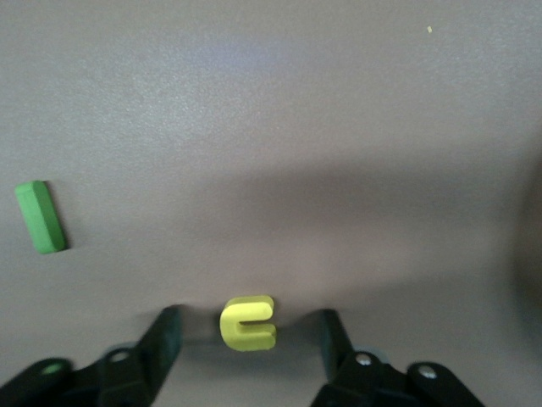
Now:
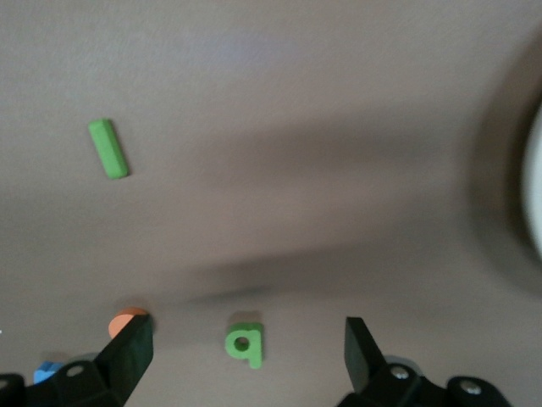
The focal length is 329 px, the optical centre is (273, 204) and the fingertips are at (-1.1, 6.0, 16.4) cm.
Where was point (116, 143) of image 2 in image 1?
[51, 209]
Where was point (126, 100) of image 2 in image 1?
[66, 157]
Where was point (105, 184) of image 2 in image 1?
[35, 260]
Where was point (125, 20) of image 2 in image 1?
[80, 59]
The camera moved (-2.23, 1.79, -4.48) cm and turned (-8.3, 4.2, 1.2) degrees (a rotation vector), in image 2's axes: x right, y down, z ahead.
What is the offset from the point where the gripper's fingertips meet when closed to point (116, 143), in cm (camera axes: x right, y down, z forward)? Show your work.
In image 1: (51, 209)
Lens distortion: small
With the camera's turn undone = (51, 209) rotated by (8.3, -4.2, -1.2) degrees = (12, 165)
Shift in x = 12 - 116 = -104 px
Pixels from centre = 12 - 273 = -261 px
Depth = (focal length * move right - pixels from centre * move ahead) / shift = (329 * (-2.23) - (-261) * (-4.48)) / (-104) = (-733.67 - 1169.28) / (-104) = -1902.95 / (-104) = 18.3 cm
Right of the camera = (x - centre x) * depth / focal length = (116 - 273) * 18.3 / 329 = -8.7 cm
Down from the camera = (y - centre y) * depth / focal length = (143 - 204) * 18.3 / 329 = -3.4 cm
Offset = (right, down, depth) - fingertips = (-8.7, -3.4, 18.3) - (-1.1, 6.0, 16.4) = (-7.6, -9.4, 1.9) cm
Between the fingers? no
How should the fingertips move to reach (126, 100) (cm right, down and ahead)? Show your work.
In image 1: (66, 157)
Lens distortion: small
With the camera's turn undone = (66, 157) rotated by (8.3, -4.2, -1.2) degrees = (22, 108)
Shift in x = 22 - 126 = -104 px
Pixels from centre = 22 - 273 = -251 px
Depth = (focal length * move right - pixels from centre * move ahead) / shift = (329 * (-2.23) - (-251) * (-4.48)) / (-104) = (-733.67 - 1124.48) / (-104) = -1858.15 / (-104) = 17.9 cm
Right of the camera = (x - centre x) * depth / focal length = (126 - 273) * 17.9 / 329 = -8.0 cm
Down from the camera = (y - centre y) * depth / focal length = (100 - 204) * 17.9 / 329 = -5.7 cm
Offset = (right, down, depth) - fingertips = (-8.0, -5.7, 17.9) - (-1.1, 6.0, 16.4) = (-6.9, -11.7, 1.5) cm
Between the fingers? no
